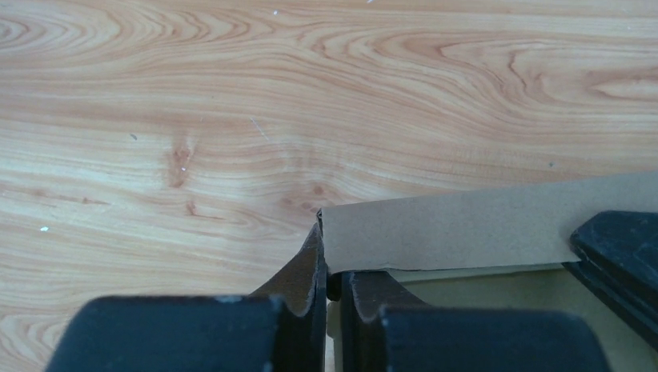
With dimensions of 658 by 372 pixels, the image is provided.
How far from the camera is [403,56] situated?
20.6 centimetres

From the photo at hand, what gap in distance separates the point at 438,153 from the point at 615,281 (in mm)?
113

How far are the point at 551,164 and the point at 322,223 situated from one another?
13.8cm

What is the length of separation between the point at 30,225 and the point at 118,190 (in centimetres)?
6.6

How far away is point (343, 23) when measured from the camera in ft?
0.721

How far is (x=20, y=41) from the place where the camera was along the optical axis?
27.3 cm

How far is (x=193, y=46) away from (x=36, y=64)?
12.9 cm

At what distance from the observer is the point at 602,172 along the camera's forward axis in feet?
0.553

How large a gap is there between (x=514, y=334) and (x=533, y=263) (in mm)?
70

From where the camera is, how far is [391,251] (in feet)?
0.313

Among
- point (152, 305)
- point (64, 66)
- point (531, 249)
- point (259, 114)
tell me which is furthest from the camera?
point (64, 66)

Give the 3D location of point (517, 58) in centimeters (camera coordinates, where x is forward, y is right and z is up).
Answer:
(19.2, 10.6, 7.2)

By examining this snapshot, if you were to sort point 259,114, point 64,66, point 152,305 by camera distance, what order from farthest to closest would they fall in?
point 64,66
point 259,114
point 152,305

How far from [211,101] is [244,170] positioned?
0.178 feet

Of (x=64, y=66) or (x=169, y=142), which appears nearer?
(x=169, y=142)

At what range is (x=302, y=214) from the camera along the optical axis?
194 mm

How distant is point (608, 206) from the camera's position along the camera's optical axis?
9.5 centimetres

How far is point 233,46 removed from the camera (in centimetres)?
23.2

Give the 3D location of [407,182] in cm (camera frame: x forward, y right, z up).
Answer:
(18.6, 4.3, 0.2)

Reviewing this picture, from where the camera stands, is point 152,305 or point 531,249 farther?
point 531,249

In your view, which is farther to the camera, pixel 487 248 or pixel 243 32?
pixel 243 32

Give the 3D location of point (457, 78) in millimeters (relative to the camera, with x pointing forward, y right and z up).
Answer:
(196, 73, 62)

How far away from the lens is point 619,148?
16.9 centimetres
